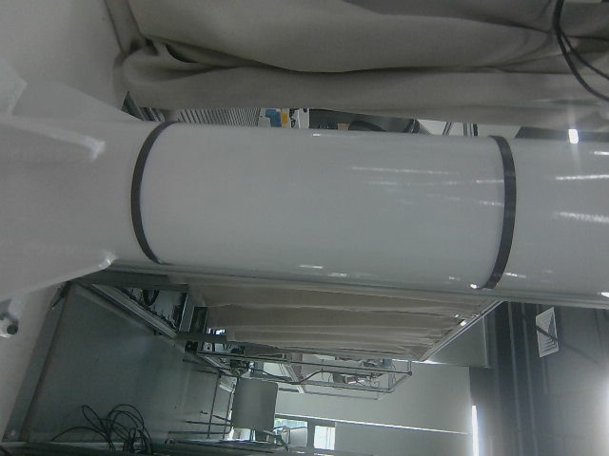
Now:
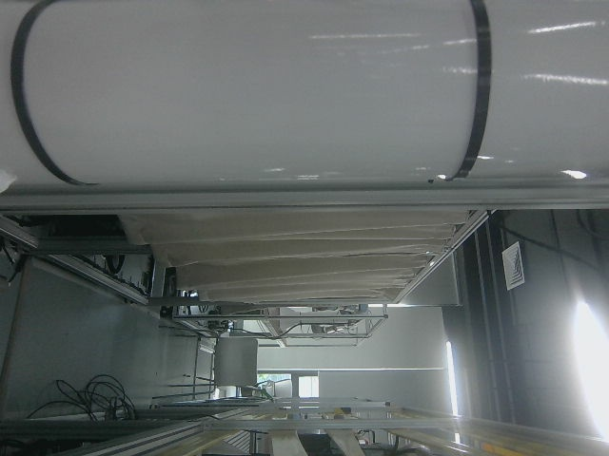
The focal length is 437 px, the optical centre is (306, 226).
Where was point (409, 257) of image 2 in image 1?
[438, 319]
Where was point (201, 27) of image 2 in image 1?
[280, 153]
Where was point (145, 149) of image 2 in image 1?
[225, 243]
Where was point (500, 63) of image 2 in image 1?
[524, 201]
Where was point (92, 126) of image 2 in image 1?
[187, 224]
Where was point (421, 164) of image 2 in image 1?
[453, 274]
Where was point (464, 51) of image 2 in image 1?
[493, 189]
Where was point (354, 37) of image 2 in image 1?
[403, 170]
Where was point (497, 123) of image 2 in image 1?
[520, 248]
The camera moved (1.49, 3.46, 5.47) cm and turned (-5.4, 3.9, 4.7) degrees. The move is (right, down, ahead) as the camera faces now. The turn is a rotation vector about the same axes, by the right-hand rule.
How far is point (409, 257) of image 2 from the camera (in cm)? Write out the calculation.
Match in image 1: (438, 319)
Lens distortion: small
Without the rotation = (438, 319) rotated by (5.4, -3.9, -4.7) degrees = (410, 266)
Shift in y = 266 - 257 = 9 px, too small to triangulate
Estimated depth ≈ 173.5 cm
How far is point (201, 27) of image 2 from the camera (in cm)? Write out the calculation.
Match in image 1: (280, 153)
Lens distortion: small
Without the rotation = (280, 153) rotated by (5.4, -3.9, -4.7) degrees = (241, 113)
Shift in y = 113 - 27 = 86 px
Pixels from centre = 113 - 226 = -113 px
Depth = (focal length * move down - pixels from centre * move ahead) / shift = (437 * 3.46 - (-113) * 5.47) / 86 = (1512.02 - (-618.11)) / 86 = 2130.13 / 86 = 24.8 cm
